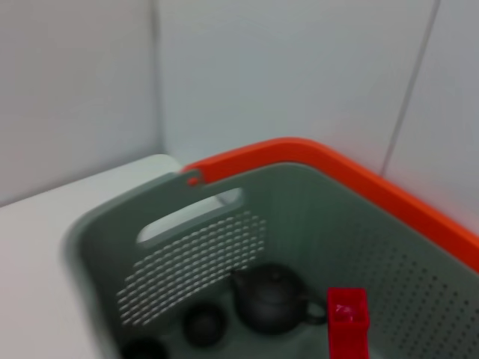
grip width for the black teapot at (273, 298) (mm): 80
